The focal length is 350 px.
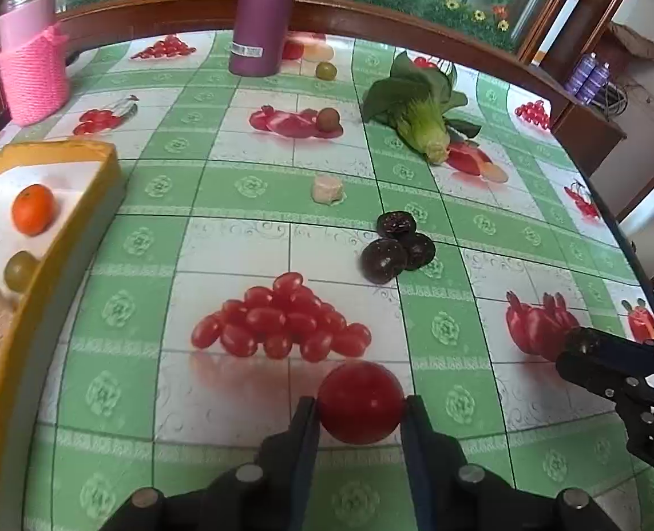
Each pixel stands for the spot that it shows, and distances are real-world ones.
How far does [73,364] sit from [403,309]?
19.3cm

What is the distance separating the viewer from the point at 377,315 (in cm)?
20.1

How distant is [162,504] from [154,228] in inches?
7.15

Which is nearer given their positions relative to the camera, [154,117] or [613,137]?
[154,117]

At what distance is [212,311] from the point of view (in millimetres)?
181

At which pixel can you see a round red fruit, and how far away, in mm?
(361,403), 99 mm

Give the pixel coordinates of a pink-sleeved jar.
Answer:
(32, 65)

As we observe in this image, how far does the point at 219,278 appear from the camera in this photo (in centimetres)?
19.4

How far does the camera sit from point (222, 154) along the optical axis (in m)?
0.262

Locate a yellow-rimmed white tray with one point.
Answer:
[49,162]

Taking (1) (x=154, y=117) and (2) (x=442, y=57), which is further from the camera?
(2) (x=442, y=57)

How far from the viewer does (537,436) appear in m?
0.171

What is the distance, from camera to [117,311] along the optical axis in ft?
0.553

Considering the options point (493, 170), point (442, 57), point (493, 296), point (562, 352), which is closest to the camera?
point (562, 352)

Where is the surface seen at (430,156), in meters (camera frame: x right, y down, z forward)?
(0.093, -0.103, 0.306)

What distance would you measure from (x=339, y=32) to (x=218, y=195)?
1.029 metres

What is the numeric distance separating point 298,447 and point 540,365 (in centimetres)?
19.8

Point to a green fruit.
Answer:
(20, 269)

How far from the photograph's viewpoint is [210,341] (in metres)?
0.170

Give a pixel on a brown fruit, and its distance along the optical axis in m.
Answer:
(329, 119), 0.299 m

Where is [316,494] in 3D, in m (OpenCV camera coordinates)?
(-0.007, 0.103, 0.135)

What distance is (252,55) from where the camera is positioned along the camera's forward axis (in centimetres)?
34.2

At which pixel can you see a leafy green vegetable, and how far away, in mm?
(424, 111), 301 mm
